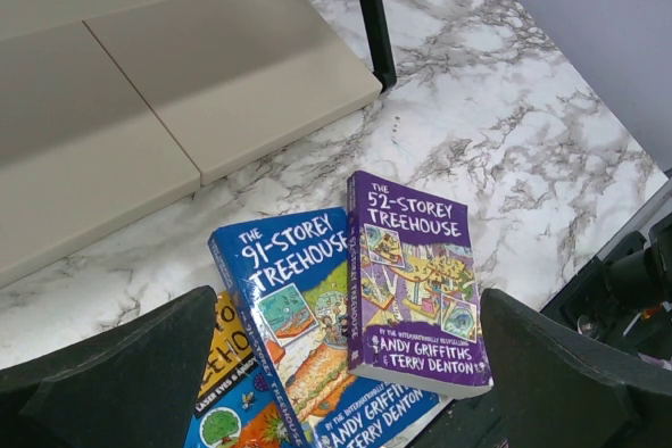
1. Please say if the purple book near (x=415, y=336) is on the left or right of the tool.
Right
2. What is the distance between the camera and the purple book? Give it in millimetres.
367 millimeters
